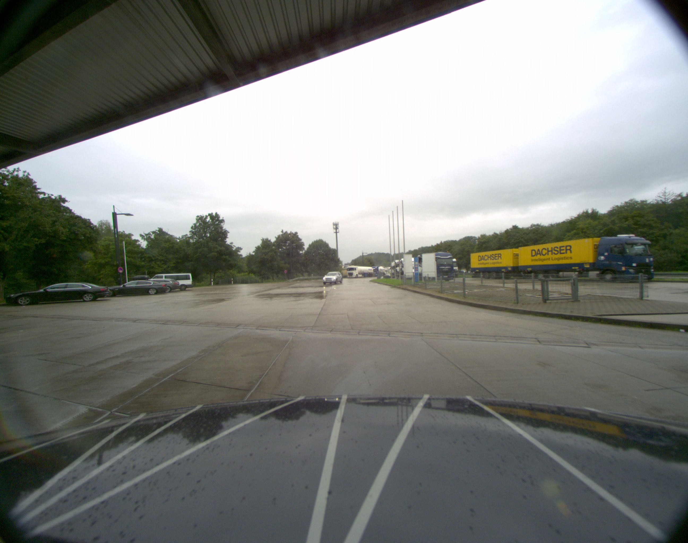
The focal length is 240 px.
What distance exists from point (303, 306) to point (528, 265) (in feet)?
94.2

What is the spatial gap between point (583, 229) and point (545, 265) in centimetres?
1975

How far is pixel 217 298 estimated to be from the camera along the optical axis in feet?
57.1

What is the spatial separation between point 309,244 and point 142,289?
46487 mm

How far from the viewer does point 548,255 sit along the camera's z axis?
25.8 metres

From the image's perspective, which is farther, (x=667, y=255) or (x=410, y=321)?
(x=667, y=255)

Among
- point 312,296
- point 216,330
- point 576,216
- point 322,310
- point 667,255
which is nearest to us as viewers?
point 216,330

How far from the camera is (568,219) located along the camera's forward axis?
39.7 metres

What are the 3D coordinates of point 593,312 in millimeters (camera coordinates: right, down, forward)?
(7635, 1179, 7433)

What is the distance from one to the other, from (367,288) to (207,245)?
31.5 metres

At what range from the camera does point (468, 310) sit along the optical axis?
9.67m

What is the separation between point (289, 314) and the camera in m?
9.77

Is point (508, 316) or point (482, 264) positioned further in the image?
point (482, 264)

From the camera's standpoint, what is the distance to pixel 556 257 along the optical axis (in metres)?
24.9

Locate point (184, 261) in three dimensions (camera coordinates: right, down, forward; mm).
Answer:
(-29622, -2353, 44426)

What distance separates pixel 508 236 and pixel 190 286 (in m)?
58.7

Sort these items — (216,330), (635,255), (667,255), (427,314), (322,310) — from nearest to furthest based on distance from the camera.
(216,330) → (427,314) → (322,310) → (635,255) → (667,255)

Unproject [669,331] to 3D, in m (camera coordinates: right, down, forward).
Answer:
(7.16, 1.26, 5.34)

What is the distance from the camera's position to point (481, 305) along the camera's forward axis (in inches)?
390

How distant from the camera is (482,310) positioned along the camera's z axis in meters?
9.26

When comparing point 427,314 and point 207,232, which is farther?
point 207,232

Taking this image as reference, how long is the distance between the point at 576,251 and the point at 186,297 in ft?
115

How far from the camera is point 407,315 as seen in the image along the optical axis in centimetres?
886
